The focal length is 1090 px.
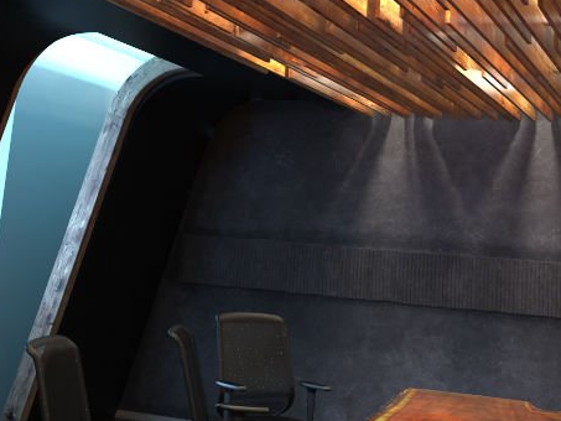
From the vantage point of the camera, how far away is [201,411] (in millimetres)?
6121

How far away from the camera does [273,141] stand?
10.5 m

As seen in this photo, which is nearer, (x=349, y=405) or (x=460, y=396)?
(x=460, y=396)

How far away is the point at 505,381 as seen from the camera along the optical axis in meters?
9.65

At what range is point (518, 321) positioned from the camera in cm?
963

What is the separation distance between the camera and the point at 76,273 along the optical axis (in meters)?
9.42

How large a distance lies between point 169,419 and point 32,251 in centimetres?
202

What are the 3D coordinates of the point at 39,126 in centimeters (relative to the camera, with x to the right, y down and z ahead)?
(-225, -77, 1015)

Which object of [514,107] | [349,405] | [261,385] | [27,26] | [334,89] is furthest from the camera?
[349,405]

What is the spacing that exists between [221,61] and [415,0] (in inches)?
123

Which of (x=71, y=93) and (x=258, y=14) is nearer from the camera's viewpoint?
(x=258, y=14)

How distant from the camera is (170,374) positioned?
10.8 meters

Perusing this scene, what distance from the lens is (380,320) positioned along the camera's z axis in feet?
33.0

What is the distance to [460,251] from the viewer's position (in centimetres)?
983

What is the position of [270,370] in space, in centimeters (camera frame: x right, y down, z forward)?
(-7, 106, 778)

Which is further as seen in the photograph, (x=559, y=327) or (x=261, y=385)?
(x=559, y=327)

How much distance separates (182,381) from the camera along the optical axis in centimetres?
1072

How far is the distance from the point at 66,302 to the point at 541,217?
4.10 m

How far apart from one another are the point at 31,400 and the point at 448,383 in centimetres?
351

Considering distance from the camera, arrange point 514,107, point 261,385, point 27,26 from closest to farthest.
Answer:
1. point 27,26
2. point 261,385
3. point 514,107

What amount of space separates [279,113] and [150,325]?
93.5 inches

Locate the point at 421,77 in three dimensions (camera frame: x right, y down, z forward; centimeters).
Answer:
(102, -95, 780)

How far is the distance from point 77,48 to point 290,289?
3103mm
